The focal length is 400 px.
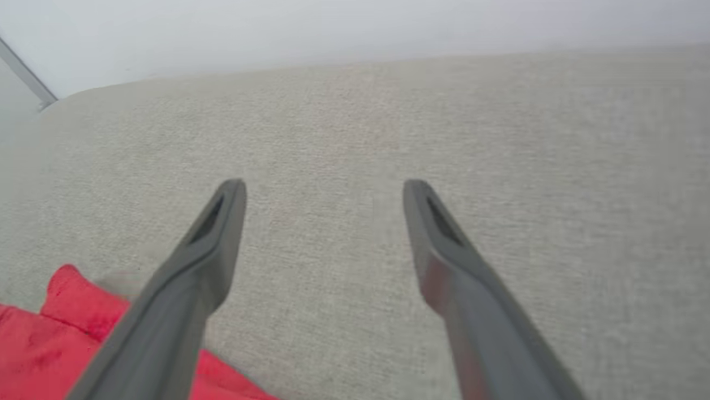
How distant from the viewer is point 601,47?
0.485 m

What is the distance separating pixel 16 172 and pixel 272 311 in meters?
0.425

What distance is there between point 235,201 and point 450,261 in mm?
51

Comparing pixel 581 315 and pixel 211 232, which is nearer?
pixel 211 232

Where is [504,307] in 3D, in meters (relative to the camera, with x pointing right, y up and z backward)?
(0.026, -0.019, -0.073)

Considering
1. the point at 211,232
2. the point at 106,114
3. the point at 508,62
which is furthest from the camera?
the point at 106,114

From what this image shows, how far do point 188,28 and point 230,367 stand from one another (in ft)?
2.011

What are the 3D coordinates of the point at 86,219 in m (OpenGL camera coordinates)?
(-0.243, -0.018, -0.338)

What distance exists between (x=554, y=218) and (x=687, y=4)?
1.226ft

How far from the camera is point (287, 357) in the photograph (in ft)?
0.720

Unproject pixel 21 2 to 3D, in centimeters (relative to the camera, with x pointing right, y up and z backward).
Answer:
(-67.9, 39.9, -70.2)

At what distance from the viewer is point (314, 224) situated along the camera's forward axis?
272 mm

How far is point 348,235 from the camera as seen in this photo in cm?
26.0

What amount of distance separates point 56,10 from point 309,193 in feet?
2.541

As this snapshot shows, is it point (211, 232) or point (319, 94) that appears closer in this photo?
point (211, 232)

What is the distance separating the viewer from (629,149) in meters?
0.257

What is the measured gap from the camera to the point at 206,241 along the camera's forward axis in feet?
0.265

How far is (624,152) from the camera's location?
25.6 cm

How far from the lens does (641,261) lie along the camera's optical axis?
0.211 meters

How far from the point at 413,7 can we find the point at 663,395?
18.58 inches

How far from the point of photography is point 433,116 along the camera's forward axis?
32.1 centimetres

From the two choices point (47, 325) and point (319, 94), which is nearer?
point (47, 325)

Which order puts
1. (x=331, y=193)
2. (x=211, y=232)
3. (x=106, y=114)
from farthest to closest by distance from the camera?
1. (x=106, y=114)
2. (x=331, y=193)
3. (x=211, y=232)
